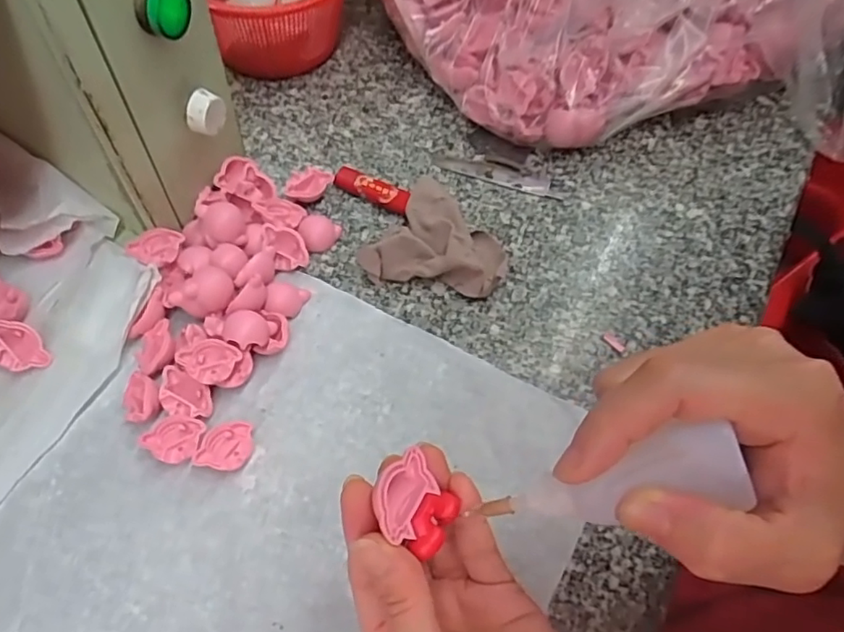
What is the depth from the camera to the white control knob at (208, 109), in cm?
36.4
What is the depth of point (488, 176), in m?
0.448
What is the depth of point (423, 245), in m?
0.383
